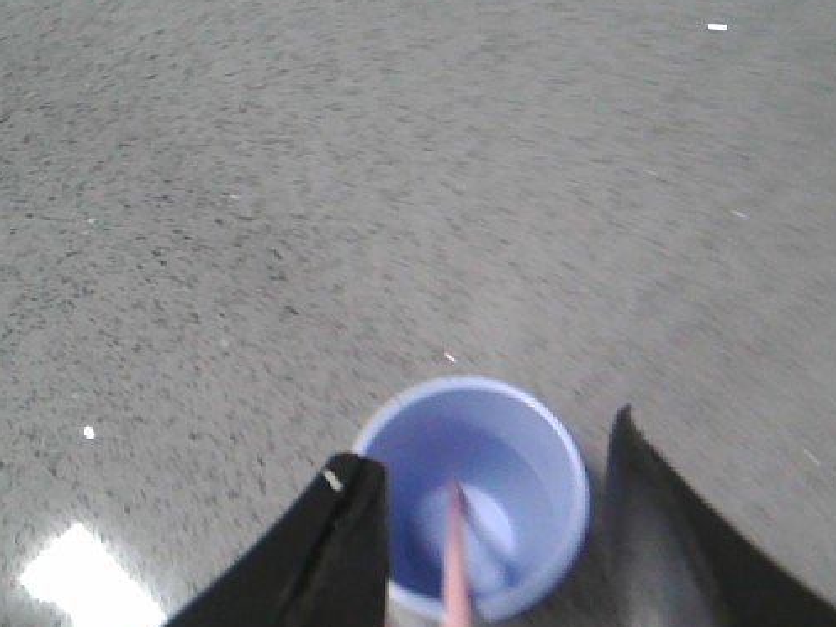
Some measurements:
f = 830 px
Q: Where in the image can you see the cup? (Use not visible if it's out of view.)
A: 537,432
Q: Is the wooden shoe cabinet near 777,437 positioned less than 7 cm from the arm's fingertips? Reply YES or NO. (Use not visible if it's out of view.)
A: not visible
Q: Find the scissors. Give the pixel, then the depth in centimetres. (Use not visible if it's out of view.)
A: not visible
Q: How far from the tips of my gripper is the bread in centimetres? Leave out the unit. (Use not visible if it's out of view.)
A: not visible
